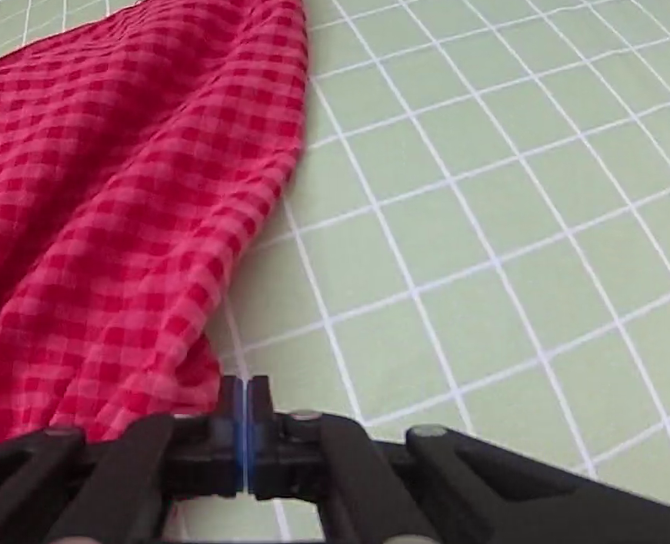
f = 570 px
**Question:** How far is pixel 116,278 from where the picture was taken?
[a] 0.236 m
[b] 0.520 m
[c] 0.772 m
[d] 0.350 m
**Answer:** [a]

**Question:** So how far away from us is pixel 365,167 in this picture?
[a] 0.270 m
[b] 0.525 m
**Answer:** [a]

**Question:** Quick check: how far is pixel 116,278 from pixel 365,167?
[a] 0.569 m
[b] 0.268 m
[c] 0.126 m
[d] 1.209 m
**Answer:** [c]

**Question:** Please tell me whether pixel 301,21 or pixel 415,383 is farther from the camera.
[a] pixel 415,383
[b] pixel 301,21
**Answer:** [b]

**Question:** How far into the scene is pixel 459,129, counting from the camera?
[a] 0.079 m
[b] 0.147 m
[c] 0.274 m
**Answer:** [c]

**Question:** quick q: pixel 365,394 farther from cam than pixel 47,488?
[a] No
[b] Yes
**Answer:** [b]

